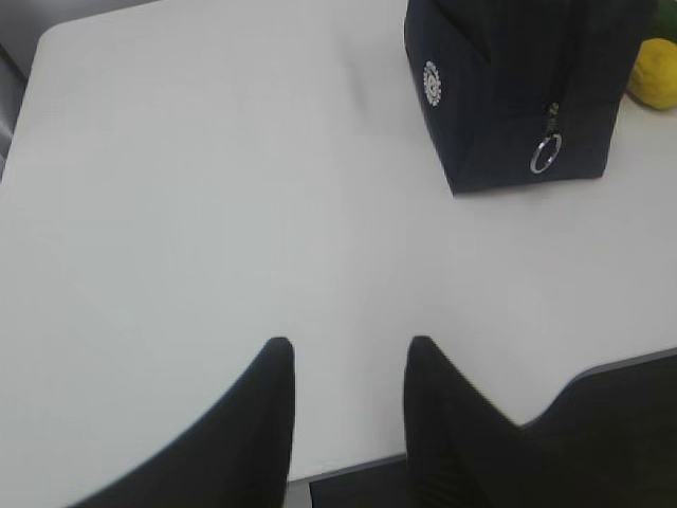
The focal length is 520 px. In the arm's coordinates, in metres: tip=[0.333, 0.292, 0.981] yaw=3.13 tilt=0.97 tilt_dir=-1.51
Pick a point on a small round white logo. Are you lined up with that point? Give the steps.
Small round white logo: pixel (431, 83)
Going straight down, the gripper lands at: (377, 493)
Offset right in the image ≈ 0.042 m
Offset up in the image ≈ 0.227 m
Image right, in the arm's axes = (cos(yaw), sin(yaw)) = (cos(3.13), sin(3.13)) = (-1.000, 0.012)
Image up, in the arm's axes = (-sin(yaw), cos(yaw)) = (-0.012, -1.000)
Move = offset right * image right + offset up * image up = 0.042 * (-1.000, 0.012) + 0.227 * (-0.012, -1.000) = (-0.045, -0.226) m
Goal = tip + move = (0.333, 0.292) + (-0.045, -0.226) = (0.288, 0.066) m
Distance to move = sqrt((-0.045)^2 + (-0.226)^2) = 0.230 m
Lined up (within 0.02 m)? 0.230 >= 0.02, so no
